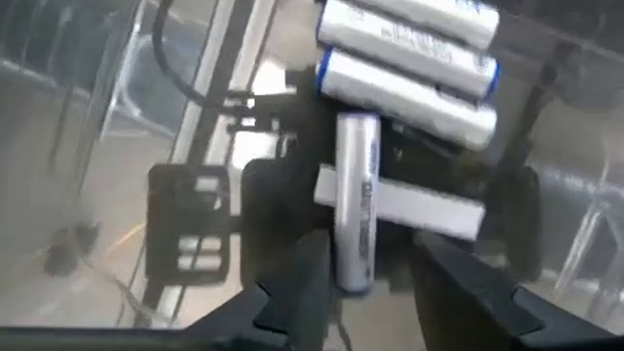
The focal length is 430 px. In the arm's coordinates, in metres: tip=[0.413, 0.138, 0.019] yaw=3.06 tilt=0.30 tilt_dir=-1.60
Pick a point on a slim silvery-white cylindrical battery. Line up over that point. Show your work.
Slim silvery-white cylindrical battery: pixel (356, 201)
Where the gripper would land: (371, 253)
Gap right in the picture ≈ -0.003 m
Gap up in the picture ≈ 0.015 m
Picture right, in the arm's axes = (cos(yaw), sin(yaw)) = (cos(3.06), sin(3.06)) = (-0.997, 0.082)
Picture up, in the arm's axes = (-sin(yaw), cos(yaw)) = (-0.082, -0.997)
Move = gap right × picture right + gap up × picture up = -0.003 × (-0.997, 0.082) + 0.015 × (-0.082, -0.997) = (0.002, -0.015) m
New position = tip + move = (0.413, 0.138) + (0.002, -0.015) = (0.415, 0.123) m
Distance to move = √(0.002² + (-0.015)²) = 0.015 m
Lined up before moving (within 0.02 m)? 0.015 < 0.02, so yes
